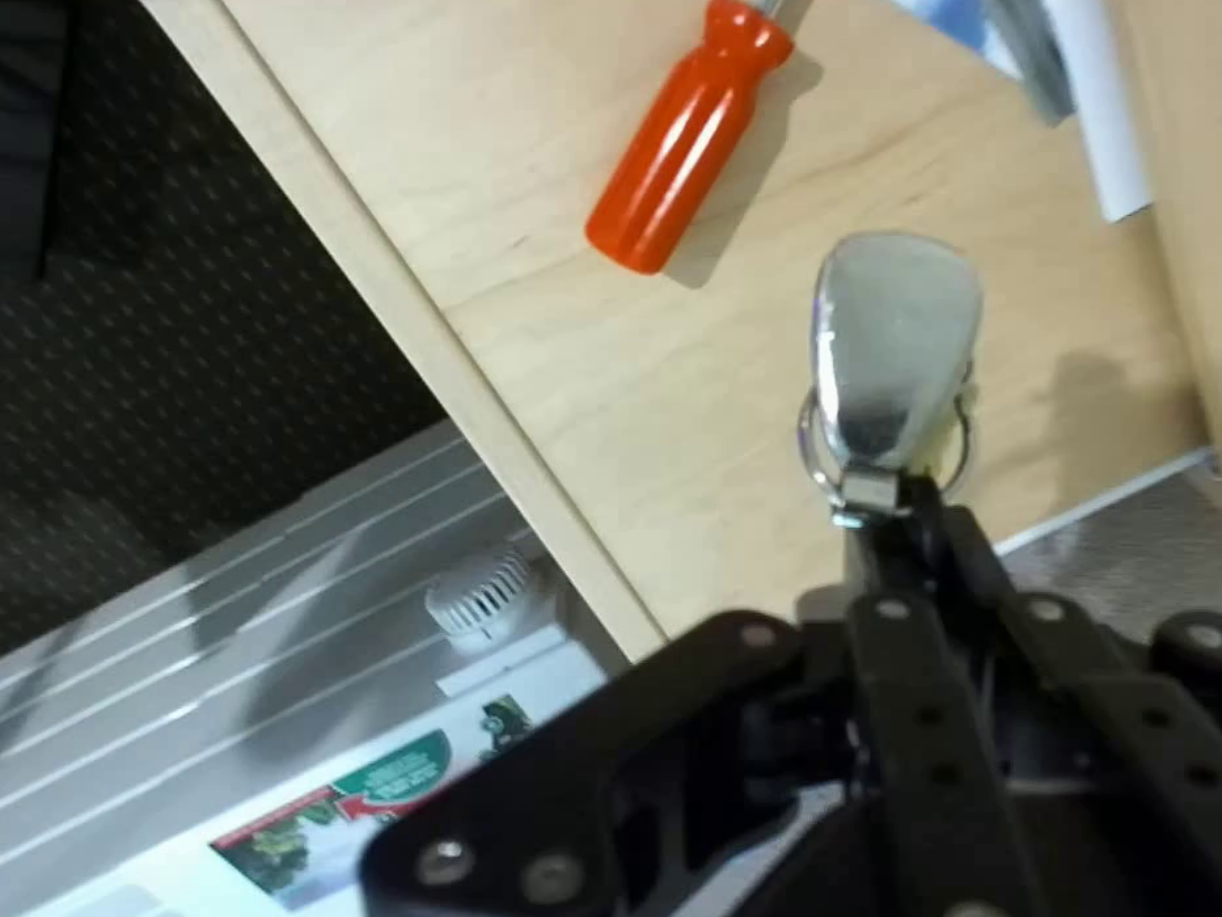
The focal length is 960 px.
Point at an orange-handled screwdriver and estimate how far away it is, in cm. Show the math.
Pixel: (700, 113)
Opposite edges: (656, 97), (736, 142)
Span in the image = sqrt((736 - 656)**2 + (142 - 97)**2) = 92 px
Real span ~ 2.9 cm
Distance = focal length * real span / span in the image = 960 * 2.9 / 92 = 30.3 cm
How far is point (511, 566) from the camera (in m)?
0.54
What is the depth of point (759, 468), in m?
0.40
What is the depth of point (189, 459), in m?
1.06
